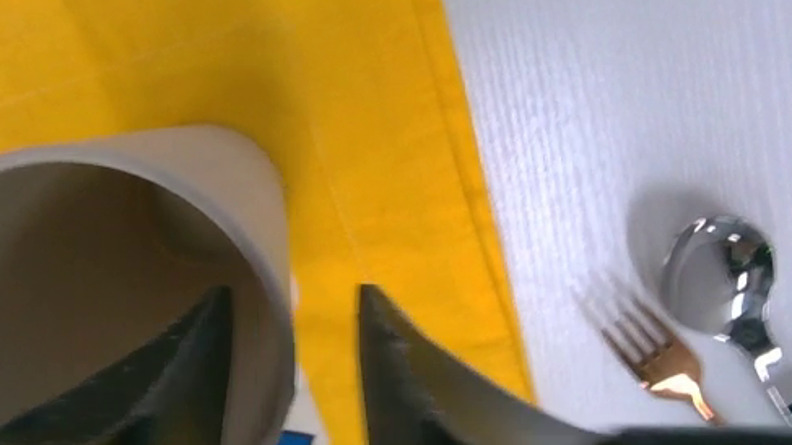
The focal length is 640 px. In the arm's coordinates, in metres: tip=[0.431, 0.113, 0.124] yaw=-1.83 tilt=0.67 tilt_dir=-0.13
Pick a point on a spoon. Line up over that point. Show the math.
Spoon: pixel (719, 270)
Where the gripper would land: (322, 210)
Error right in the image ≈ 0.142 m
Error up in the image ≈ -0.013 m
Image right, in the arm's axes = (cos(yaw), sin(yaw)) = (cos(-1.83), sin(-1.83)) = (-0.256, -0.967)
Image up, in the arm's axes = (-sin(yaw), cos(yaw)) = (0.967, -0.256)
Move = error right · image right + error up · image up = 0.142 · (-0.256, -0.967) + (-0.013) · (0.967, -0.256) = (-0.049, -0.134) m
Target = tip + move = (0.431, 0.113) + (-0.049, -0.134) = (0.382, -0.021) m
Distance to move = √((-0.049)² + (-0.134)²) = 0.143 m
Lined up before moving (within 0.02 m)? 0.143 ≥ 0.02, so no
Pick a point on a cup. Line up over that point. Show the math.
Cup: pixel (51, 259)
Where the gripper would land: (322, 210)
Error right in the image ≈ -0.076 m
Error up in the image ≈ -0.003 m
Image right, in the arm's axes = (cos(yaw), sin(yaw)) = (cos(-1.83), sin(-1.83)) = (-0.256, -0.967)
Image up, in the arm's axes = (-sin(yaw), cos(yaw)) = (0.967, -0.256)
Move = error right · image right + error up · image up = -0.076 · (-0.256, -0.967) + (-0.003) · (0.967, -0.256) = (0.017, 0.074) m
Target = tip + move = (0.431, 0.113) + (0.017, 0.074) = (0.448, 0.187) m
Distance to move = √(0.017² + 0.074²) = 0.076 m
Lined up before moving (within 0.02 m)? 0.076 ≥ 0.02, so no
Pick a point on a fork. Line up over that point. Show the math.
Fork: pixel (654, 353)
Where the gripper would land: (322, 210)
Error right in the image ≈ 0.136 m
Error up in the image ≈ -0.056 m
Image right, in the arm's axes = (cos(yaw), sin(yaw)) = (cos(-1.83), sin(-1.83)) = (-0.256, -0.967)
Image up, in the arm's axes = (-sin(yaw), cos(yaw)) = (0.967, -0.256)
Move = error right · image right + error up · image up = 0.136 · (-0.256, -0.967) + (-0.056) · (0.967, -0.256) = (-0.089, -0.117) m
Target = tip + move = (0.431, 0.113) + (-0.089, -0.117) = (0.342, -0.004) m
Distance to move = √((-0.089)² + (-0.117)²) = 0.147 m
Lined up before moving (within 0.02 m)? 0.147 ≥ 0.02, so no
